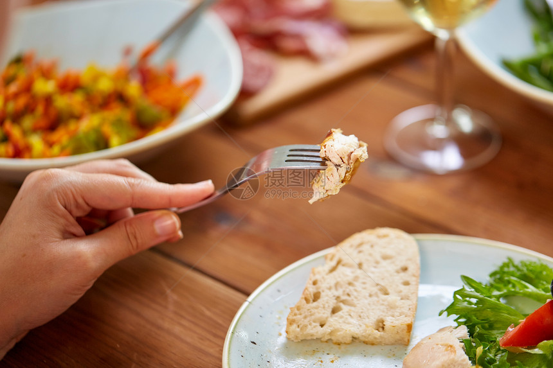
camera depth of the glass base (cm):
63.6
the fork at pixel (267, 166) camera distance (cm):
43.8
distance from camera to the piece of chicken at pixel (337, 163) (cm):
43.2
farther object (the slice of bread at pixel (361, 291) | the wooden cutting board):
wooden cutting board
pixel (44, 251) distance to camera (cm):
45.5
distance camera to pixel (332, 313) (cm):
46.6
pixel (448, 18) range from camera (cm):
55.6
